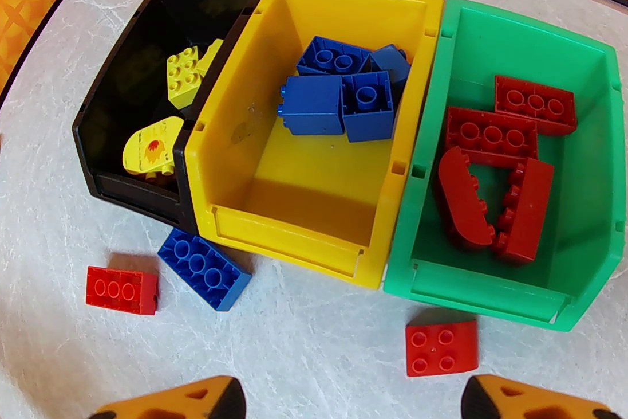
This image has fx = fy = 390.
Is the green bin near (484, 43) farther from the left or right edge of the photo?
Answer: Left.
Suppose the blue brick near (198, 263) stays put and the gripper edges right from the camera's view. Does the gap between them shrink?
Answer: No.
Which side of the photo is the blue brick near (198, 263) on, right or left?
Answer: Left.
